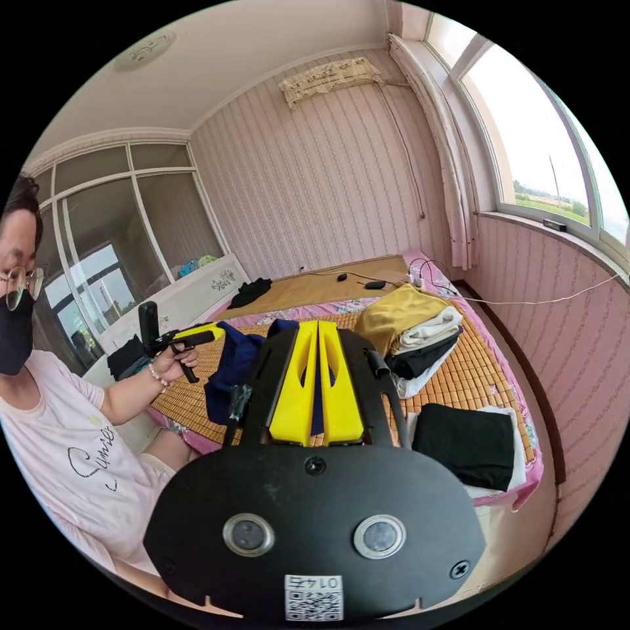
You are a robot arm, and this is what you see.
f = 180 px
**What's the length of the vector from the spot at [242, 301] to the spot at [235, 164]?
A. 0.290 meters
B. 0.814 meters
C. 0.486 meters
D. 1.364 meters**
D. 1.364 meters

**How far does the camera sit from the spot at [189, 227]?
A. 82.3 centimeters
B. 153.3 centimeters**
B. 153.3 centimeters

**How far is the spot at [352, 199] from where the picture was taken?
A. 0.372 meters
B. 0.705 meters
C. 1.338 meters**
C. 1.338 meters

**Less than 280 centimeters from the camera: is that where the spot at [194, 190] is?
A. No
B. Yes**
B. Yes

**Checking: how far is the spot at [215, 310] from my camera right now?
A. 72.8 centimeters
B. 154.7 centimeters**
B. 154.7 centimeters

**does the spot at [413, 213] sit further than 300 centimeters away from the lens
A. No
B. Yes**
A. No

